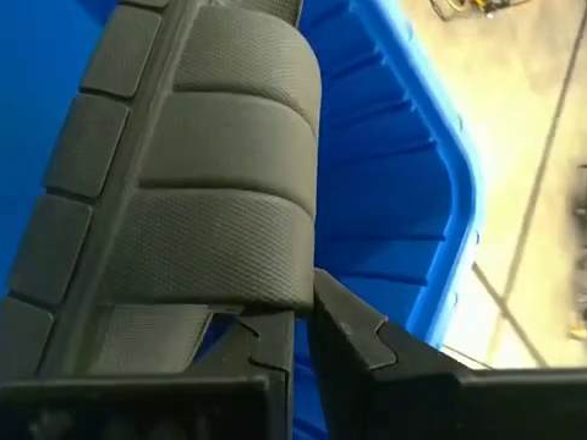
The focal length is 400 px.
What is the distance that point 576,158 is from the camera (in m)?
3.130

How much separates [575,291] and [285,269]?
137.93 inches

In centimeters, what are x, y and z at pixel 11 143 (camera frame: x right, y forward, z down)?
(-18.8, 25.5, -5.1)

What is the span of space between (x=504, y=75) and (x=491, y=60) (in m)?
0.171

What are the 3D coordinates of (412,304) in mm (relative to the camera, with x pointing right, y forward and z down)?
(71, 244, 51)

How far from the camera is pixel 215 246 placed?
8.6cm

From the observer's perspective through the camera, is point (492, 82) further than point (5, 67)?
Yes

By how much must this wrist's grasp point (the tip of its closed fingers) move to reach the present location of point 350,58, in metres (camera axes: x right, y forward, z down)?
(0.025, 0.101, -0.104)

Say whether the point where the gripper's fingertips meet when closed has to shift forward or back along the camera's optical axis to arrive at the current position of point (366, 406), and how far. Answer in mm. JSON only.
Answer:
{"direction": "back", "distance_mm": 46}

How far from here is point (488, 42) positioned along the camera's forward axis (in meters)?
2.428

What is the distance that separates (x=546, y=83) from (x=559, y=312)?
1595 mm

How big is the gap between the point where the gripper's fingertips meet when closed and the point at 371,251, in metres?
0.194

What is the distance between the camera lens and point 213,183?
90 millimetres

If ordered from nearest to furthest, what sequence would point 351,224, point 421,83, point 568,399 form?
1. point 568,399
2. point 421,83
3. point 351,224

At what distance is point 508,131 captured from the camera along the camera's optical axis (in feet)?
8.178

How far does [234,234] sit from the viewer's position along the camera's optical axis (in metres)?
0.086

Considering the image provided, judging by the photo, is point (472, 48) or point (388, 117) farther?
point (472, 48)

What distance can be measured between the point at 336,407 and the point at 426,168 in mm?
195

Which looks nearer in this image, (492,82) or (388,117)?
(388,117)

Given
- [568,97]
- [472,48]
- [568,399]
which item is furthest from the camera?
[568,97]

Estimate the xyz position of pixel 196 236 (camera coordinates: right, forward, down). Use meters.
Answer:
(-0.021, 0.087, 0.004)

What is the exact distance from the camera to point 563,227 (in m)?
2.876

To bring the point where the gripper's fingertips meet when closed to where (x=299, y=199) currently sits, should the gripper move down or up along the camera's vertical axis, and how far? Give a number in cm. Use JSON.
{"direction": "up", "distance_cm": 2.4}

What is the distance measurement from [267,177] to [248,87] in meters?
0.025

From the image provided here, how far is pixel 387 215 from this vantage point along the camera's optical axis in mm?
289

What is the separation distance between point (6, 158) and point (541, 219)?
9.879 ft

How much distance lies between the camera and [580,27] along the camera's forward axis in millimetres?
3430
